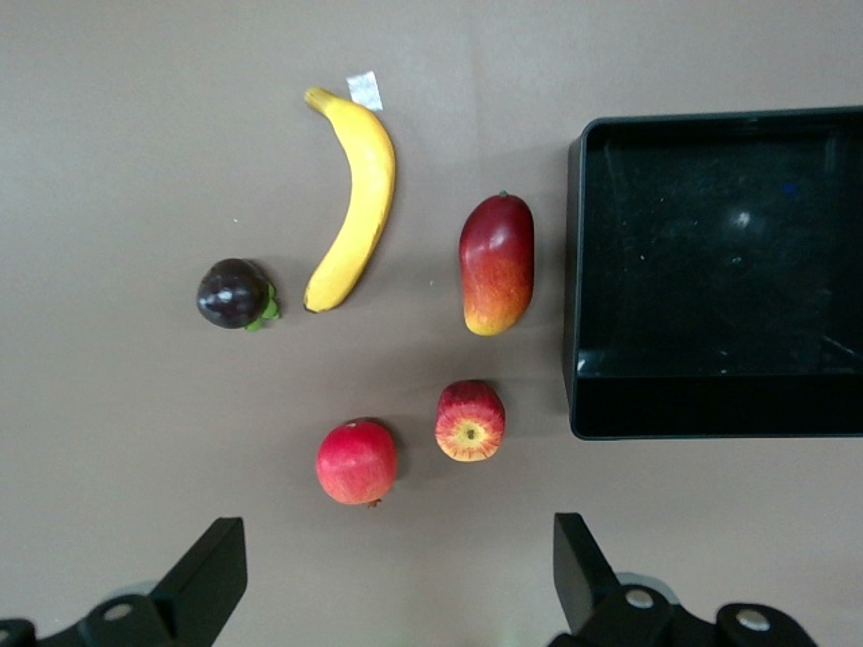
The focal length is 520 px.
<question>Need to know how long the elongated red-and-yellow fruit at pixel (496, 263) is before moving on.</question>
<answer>Around 0.115 meters long.</answer>
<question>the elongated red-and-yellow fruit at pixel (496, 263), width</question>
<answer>0.059 meters wide.</answer>
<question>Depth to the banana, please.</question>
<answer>Estimated at 0.430 meters.</answer>
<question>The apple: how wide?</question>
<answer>Something like 0.061 meters.</answer>
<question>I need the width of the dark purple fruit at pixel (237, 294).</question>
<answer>It's about 0.054 meters across.</answer>
